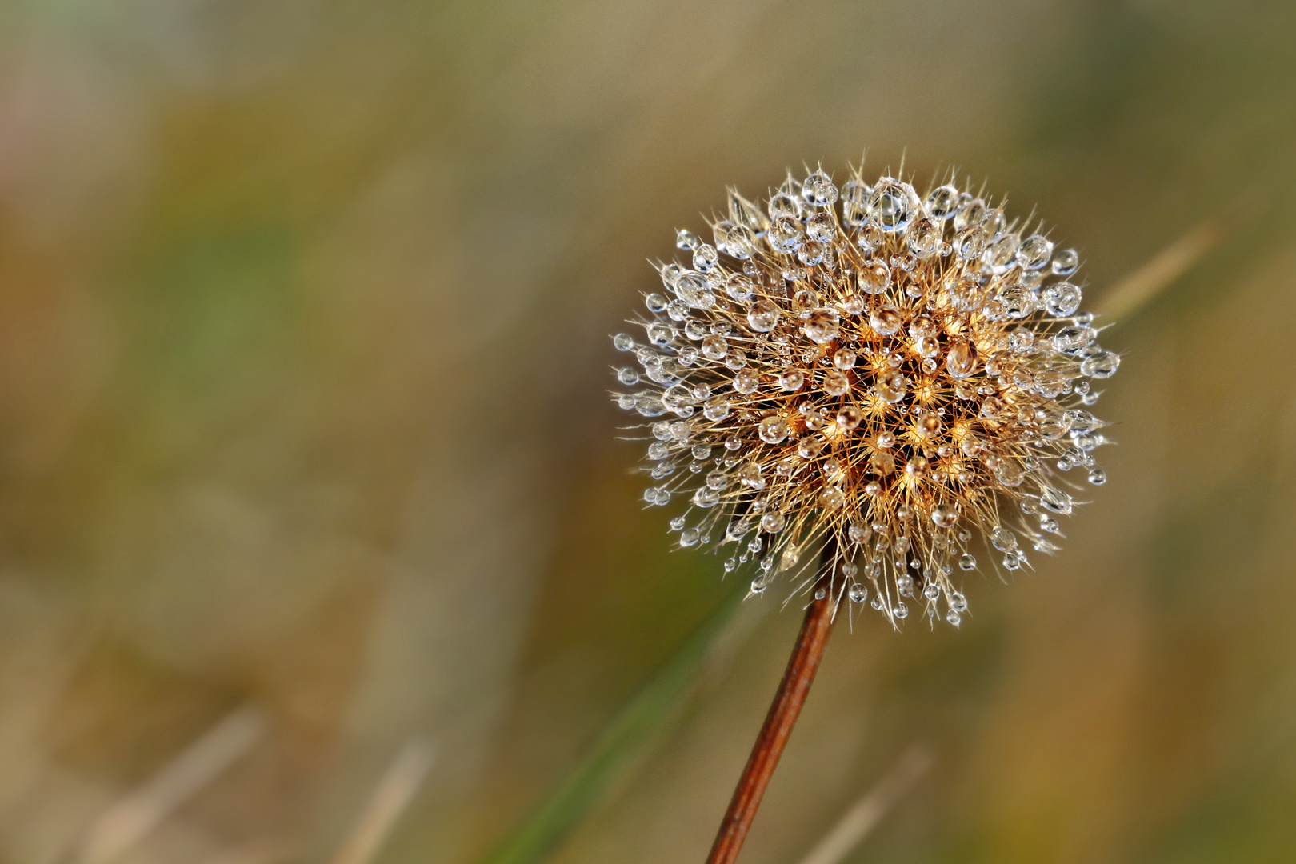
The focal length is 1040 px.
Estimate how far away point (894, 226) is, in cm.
4.3
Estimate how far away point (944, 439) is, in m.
0.042
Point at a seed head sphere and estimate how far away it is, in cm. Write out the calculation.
Location: (870, 387)
Endpoints: (617, 372), (1099, 422)
Span in the image = sqrt((1099 - 617)^2 + (422 - 372)^2) = 485 px
Real span: about 2.0 cm
Depth = focal length * real span / span in the image = 1040 * 2.0 / 485 = 4.3 cm
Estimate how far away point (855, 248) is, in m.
0.044
